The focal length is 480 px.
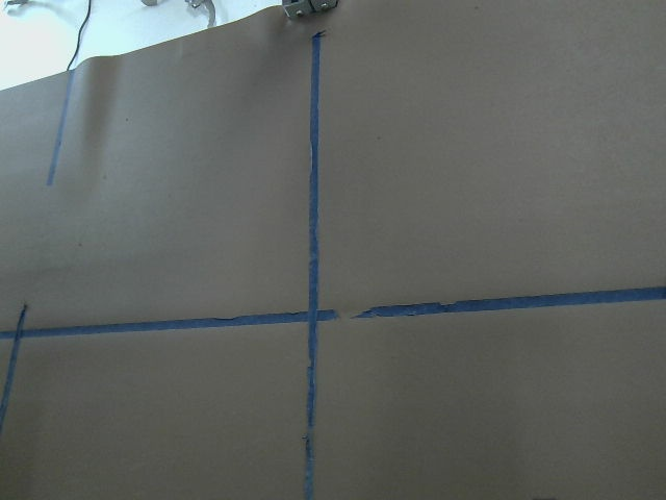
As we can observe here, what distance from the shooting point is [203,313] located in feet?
1.706

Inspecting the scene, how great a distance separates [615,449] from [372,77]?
16.52 inches

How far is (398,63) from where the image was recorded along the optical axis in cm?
53.0

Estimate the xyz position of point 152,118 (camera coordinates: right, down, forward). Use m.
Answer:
(-0.241, -0.172, 0.637)

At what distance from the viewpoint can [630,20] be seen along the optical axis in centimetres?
45.5

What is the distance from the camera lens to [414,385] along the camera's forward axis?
0.423 m

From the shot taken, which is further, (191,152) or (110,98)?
(110,98)

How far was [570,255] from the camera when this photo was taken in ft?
1.350

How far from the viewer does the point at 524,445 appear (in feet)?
1.251

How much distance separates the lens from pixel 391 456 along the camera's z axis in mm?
412

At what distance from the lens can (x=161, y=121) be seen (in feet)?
2.064

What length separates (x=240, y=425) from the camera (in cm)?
46.7

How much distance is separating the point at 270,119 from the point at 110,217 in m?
0.239

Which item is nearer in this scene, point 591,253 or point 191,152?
point 591,253

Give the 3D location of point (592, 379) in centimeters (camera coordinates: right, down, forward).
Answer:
(20.4, 10.4, 37.9)

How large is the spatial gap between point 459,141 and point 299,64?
22.6cm

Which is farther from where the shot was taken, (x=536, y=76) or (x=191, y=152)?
(x=191, y=152)

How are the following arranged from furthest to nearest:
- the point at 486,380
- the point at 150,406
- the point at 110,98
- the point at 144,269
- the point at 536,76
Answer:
the point at 110,98 > the point at 144,269 > the point at 150,406 > the point at 536,76 > the point at 486,380

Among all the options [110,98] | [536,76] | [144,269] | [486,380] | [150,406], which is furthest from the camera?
[110,98]

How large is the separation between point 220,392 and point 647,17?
0.549 m

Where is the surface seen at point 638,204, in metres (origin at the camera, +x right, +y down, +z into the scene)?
(0.257, -0.037, 0.405)

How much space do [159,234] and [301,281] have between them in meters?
0.199

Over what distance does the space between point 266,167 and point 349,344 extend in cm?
22.5
